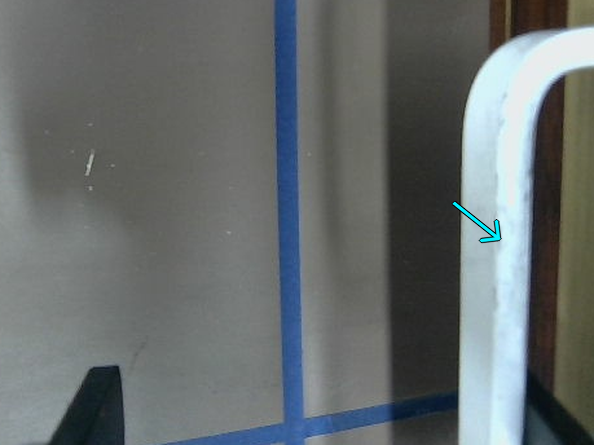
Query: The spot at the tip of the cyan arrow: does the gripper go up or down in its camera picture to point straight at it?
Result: up
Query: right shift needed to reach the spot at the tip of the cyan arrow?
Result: Yes.
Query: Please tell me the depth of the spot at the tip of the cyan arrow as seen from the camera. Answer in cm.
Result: 13.9
